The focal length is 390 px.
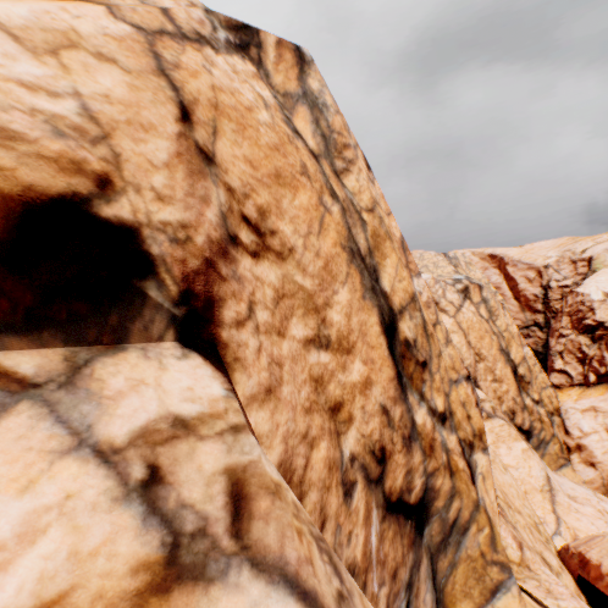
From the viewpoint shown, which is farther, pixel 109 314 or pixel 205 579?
pixel 109 314

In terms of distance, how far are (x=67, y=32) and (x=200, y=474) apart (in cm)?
483

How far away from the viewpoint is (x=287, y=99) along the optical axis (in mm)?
8337

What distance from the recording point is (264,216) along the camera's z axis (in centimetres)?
622

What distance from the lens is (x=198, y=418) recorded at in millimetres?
3232

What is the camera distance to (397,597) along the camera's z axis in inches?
277

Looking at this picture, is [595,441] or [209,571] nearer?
[209,571]

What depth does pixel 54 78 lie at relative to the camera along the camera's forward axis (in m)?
3.89

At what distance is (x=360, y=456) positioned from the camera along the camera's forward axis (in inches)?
271

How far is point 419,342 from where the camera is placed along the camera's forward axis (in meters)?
10.0

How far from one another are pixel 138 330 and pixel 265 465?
1879 millimetres

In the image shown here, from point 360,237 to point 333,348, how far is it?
115 inches

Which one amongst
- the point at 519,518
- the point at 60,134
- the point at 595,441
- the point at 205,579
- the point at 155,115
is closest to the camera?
the point at 205,579

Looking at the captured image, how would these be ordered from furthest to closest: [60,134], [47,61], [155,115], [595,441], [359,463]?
1. [595,441]
2. [359,463]
3. [155,115]
4. [47,61]
5. [60,134]

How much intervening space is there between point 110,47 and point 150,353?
3708 millimetres

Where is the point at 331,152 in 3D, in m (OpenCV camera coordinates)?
(0.59, -3.36, 9.02)

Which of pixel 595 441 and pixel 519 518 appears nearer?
pixel 519 518

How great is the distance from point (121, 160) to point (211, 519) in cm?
349

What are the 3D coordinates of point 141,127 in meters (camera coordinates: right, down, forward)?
(-1.81, -1.93, 4.44)

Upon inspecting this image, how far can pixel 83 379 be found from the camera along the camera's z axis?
328cm

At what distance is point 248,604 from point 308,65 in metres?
9.80

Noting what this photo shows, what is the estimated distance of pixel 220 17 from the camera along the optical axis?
7.50 metres

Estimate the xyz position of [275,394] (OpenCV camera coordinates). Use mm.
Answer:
(-390, 1224, 5114)
